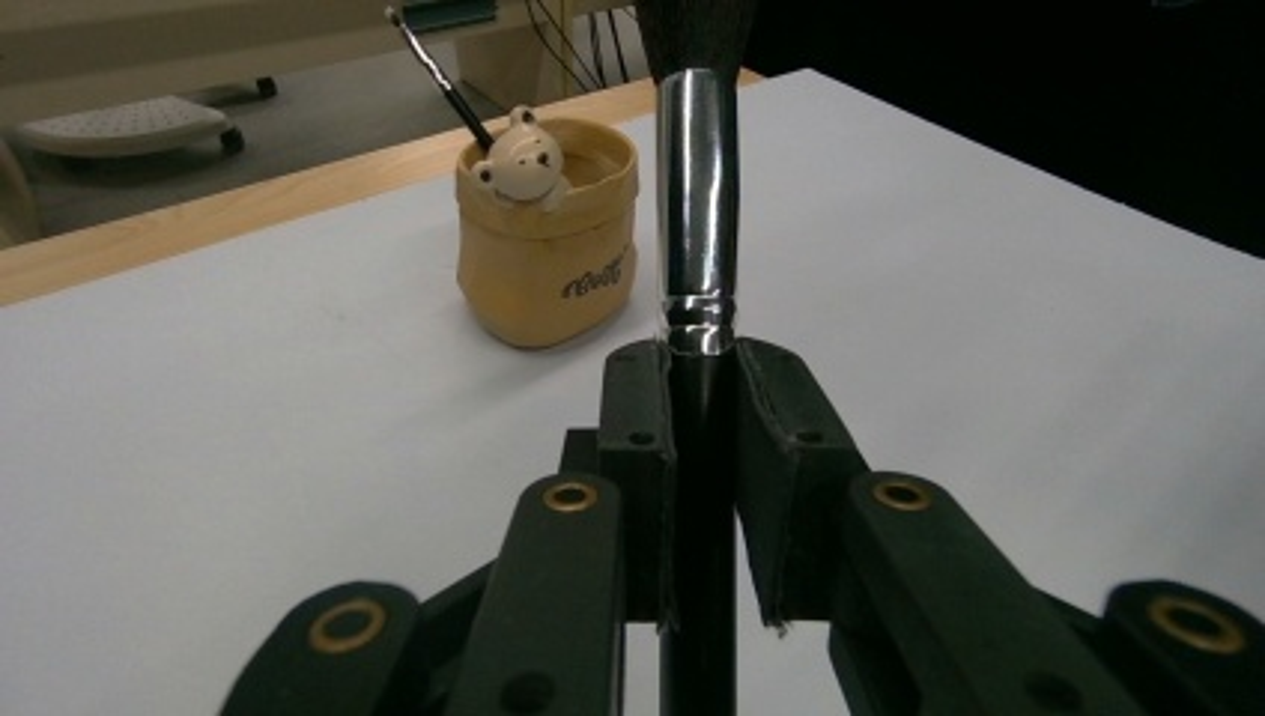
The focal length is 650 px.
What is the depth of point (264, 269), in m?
0.337
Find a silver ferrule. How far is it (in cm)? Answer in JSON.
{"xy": [696, 96], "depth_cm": 8.8}
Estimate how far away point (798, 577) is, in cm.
7.6
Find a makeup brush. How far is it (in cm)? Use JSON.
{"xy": [454, 96], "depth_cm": 27.1}
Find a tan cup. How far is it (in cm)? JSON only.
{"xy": [547, 264], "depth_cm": 26.8}
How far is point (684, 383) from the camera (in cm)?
8.9
